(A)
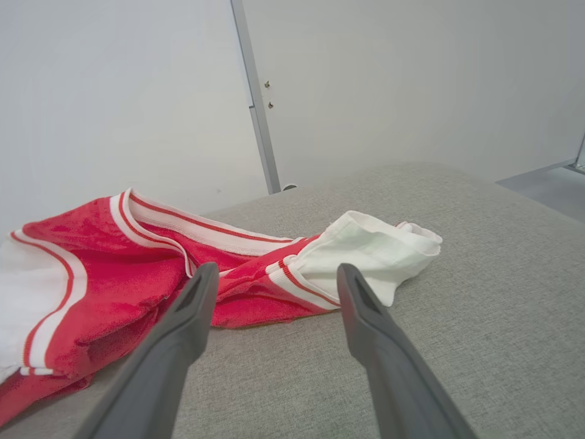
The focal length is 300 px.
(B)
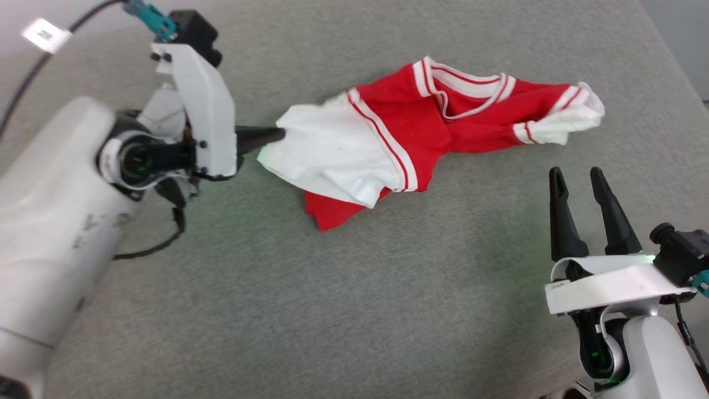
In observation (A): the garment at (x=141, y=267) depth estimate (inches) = 9
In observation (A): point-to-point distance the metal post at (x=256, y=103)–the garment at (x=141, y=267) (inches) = 18
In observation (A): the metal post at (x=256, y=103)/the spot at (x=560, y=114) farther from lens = spot at (x=560, y=114)
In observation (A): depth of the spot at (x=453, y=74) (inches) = 27
